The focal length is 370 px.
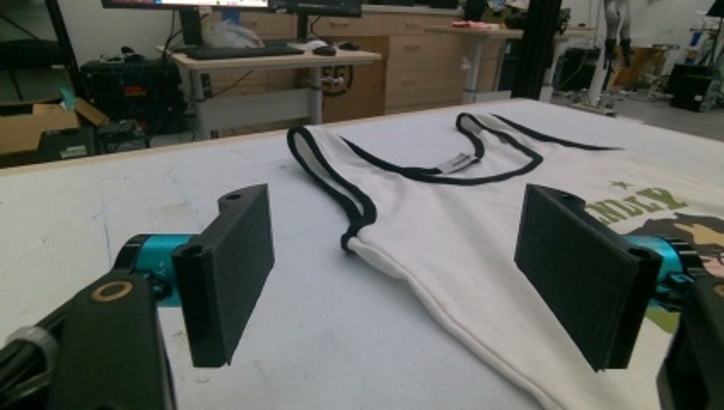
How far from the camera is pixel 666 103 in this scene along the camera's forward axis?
365.0 centimetres

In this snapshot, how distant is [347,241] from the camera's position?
0.236 meters

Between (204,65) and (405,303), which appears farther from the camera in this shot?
(204,65)

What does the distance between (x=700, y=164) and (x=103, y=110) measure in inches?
99.50

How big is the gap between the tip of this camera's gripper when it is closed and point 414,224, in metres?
0.152

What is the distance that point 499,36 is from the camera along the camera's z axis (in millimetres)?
2044

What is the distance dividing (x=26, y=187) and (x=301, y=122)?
177.1 cm

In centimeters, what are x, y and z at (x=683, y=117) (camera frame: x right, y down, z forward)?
(285.3, -78.0, 326.1)

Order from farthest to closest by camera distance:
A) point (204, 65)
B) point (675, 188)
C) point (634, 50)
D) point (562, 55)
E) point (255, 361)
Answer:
1. point (634, 50)
2. point (562, 55)
3. point (204, 65)
4. point (675, 188)
5. point (255, 361)

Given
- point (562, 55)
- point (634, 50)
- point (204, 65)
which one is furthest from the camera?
point (634, 50)

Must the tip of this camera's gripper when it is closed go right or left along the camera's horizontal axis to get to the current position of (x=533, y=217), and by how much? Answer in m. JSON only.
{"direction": "right", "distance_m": 0.036}

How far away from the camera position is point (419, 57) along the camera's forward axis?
259.0 cm

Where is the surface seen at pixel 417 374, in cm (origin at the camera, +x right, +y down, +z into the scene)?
(2.3, 7.1, 15.4)

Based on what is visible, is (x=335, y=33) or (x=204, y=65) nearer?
(x=204, y=65)

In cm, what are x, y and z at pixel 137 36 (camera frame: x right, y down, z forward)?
(-133.8, -100.2, 218.8)

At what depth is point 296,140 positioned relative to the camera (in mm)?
343

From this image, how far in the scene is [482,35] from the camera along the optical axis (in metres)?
2.045

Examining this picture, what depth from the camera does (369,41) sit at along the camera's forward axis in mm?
2347

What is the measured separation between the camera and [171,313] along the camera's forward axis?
180mm

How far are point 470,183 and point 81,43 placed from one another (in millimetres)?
2564

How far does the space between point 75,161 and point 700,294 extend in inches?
17.12

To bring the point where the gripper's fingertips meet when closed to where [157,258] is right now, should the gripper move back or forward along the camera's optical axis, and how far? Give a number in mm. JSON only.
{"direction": "back", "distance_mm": 33}

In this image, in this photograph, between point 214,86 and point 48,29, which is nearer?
point 214,86

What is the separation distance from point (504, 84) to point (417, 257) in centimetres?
251.9

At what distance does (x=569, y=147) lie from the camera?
0.432 meters

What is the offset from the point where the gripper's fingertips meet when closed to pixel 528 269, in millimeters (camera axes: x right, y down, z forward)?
(37, 16, -9)

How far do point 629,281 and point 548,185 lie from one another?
11.30 inches
